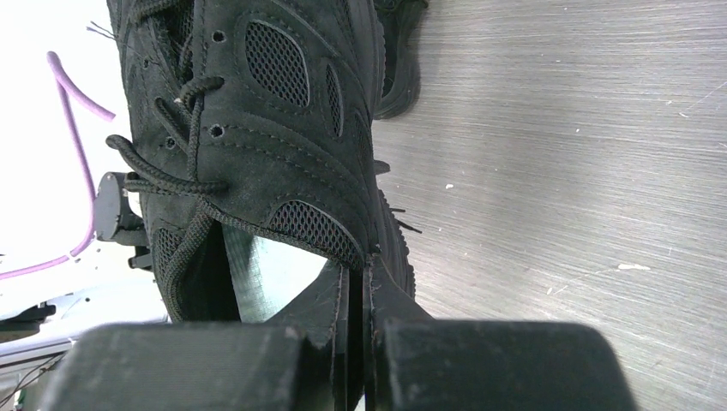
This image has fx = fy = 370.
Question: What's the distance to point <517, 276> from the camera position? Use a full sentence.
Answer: Along the camera's viewing axis, point <517, 276> is 46.9 centimetres out.

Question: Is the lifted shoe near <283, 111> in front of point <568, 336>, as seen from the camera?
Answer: no

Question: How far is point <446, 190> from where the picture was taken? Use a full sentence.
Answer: The range from the camera to point <446, 190> is 52.9 centimetres.

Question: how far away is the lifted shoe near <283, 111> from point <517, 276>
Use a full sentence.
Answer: The lifted shoe near <283, 111> lies at a distance from point <517, 276> of about 43.0 centimetres.

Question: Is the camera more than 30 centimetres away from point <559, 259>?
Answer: yes

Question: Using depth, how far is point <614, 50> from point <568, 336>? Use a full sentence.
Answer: Measured in 3D, the distance from point <614, 50> to point <568, 336> is 50.5 centimetres.

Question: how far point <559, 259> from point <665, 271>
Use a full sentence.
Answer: In the real scene, point <559, 259> and point <665, 271> are separated by 10.1 centimetres, point to point.

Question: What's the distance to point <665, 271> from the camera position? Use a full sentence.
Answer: The image puts point <665, 271> at a depth of 38.4 centimetres.

